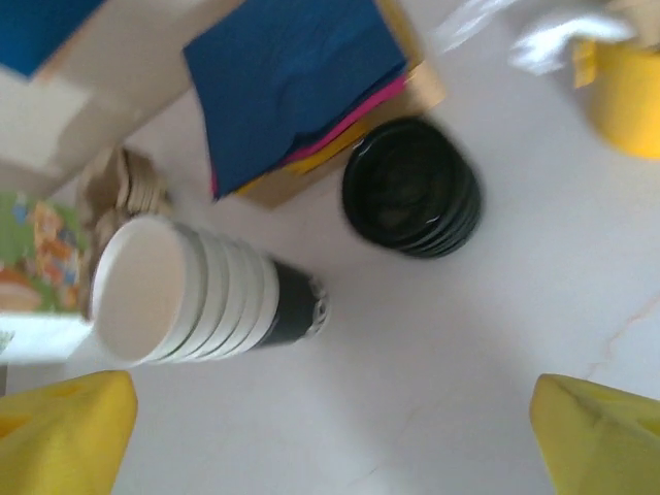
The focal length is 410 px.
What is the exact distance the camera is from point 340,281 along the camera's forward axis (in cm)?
36.8

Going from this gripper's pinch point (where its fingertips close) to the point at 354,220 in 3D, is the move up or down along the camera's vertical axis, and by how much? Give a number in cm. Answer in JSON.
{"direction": "up", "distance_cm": 5.3}

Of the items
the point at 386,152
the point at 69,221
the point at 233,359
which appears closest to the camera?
the point at 386,152

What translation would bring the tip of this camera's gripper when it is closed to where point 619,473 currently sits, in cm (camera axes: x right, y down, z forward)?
(4.8, 0.4, -2.6)

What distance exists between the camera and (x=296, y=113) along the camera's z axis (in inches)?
13.37

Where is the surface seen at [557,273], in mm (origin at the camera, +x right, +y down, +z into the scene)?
(158, 18, 278)

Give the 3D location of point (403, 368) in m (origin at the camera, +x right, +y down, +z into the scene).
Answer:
(0.060, 0.097, 0.322)

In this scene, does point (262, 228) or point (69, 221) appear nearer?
point (262, 228)

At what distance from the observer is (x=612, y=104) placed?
230mm

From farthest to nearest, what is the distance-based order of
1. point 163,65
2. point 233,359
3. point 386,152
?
point 163,65 > point 233,359 > point 386,152

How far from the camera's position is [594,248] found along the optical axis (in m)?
0.270

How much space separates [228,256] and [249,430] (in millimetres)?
226

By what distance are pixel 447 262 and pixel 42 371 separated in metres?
0.631

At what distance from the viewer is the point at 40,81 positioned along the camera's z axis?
52.1 centimetres

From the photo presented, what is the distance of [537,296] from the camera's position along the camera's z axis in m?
0.282

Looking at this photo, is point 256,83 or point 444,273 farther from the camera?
point 256,83

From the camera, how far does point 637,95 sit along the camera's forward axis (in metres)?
0.205

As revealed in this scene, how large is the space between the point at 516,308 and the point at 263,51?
1.028 ft

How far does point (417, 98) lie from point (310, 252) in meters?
0.166

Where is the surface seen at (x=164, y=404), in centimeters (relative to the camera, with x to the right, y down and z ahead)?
(-18.6, 17.9, 45.9)

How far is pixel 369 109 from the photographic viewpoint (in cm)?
30.7

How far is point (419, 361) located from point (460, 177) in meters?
0.149

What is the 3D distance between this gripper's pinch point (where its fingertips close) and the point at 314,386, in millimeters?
283

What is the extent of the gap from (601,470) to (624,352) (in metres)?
0.227

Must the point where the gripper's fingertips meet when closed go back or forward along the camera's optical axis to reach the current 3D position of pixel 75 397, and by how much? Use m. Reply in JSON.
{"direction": "back", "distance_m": 0.018}

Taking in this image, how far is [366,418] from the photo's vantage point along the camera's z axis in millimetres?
331
